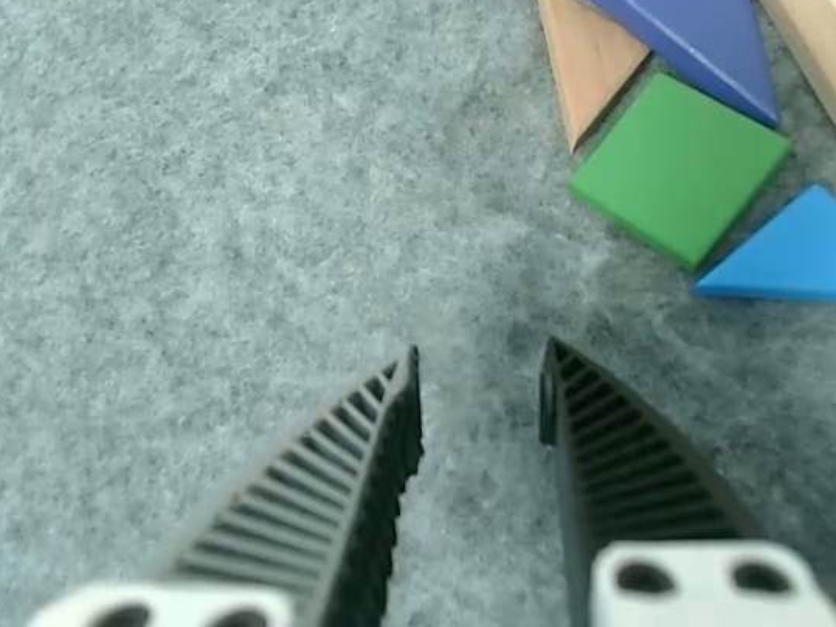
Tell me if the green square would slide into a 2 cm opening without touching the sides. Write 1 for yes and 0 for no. 0
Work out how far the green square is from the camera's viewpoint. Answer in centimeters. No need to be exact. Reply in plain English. Maybe 15 cm.
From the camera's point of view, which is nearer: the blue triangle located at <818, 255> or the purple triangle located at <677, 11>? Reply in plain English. That's the blue triangle.
